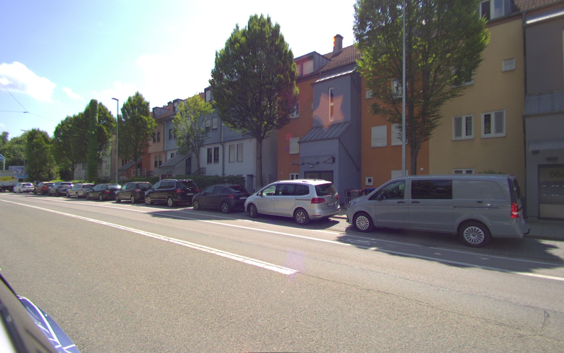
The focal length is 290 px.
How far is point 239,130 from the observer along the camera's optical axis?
2132cm

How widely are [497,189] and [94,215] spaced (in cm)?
1480

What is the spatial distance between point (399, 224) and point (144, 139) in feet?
97.6

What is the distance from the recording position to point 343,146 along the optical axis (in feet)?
57.1

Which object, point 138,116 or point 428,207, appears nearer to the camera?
point 428,207

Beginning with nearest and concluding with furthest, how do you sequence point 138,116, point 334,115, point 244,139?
point 334,115, point 244,139, point 138,116

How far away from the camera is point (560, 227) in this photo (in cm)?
977

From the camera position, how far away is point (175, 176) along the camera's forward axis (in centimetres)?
2805

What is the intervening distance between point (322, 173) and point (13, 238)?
14112 millimetres

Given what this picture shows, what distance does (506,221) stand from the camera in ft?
24.1

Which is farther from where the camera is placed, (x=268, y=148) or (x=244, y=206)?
(x=268, y=148)

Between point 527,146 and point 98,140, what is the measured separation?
140 feet

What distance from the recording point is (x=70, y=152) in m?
42.5

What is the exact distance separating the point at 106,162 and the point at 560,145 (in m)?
53.7

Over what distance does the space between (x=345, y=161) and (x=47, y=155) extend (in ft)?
168

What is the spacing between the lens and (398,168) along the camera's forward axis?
17.2 metres

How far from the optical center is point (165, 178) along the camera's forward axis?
2901 centimetres

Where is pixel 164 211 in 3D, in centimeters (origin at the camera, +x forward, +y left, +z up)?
(1682, 650, -200)

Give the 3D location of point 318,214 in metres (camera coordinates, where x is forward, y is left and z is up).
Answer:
(11.15, -1.55, -1.43)

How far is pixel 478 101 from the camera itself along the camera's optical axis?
14576mm

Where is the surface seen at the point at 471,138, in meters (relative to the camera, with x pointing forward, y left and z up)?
(14.78, -9.78, 1.79)

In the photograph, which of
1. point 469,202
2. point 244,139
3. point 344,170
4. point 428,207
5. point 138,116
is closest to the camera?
point 469,202

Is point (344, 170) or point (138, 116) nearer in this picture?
point (344, 170)
